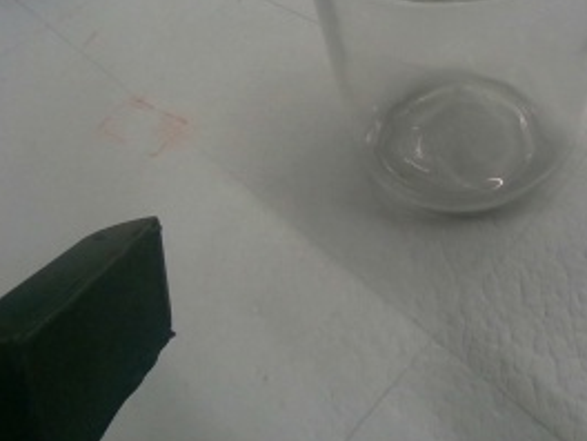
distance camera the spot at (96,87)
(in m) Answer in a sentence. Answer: The camera is separated from the spot at (96,87) by 0.269 m.
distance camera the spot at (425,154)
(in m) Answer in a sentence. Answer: The camera is separated from the spot at (425,154) by 0.187 m.
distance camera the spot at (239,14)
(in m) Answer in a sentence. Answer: The camera is separated from the spot at (239,14) by 0.273 m.
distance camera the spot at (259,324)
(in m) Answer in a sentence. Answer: The camera is separated from the spot at (259,324) by 0.170 m.
